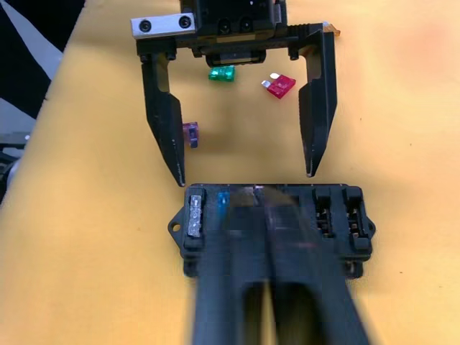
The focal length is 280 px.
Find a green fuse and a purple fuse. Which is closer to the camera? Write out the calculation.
Green fuse: at (219, 73), depth ≈ 20.1 cm
Purple fuse: at (190, 129), depth ≈ 17.9 cm
Depths: 17.9 < 20.1
Closer: purple fuse
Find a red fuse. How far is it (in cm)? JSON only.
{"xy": [283, 83], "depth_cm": 19.7}
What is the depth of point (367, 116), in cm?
18.5
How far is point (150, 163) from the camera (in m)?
0.175
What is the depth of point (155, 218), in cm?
16.0
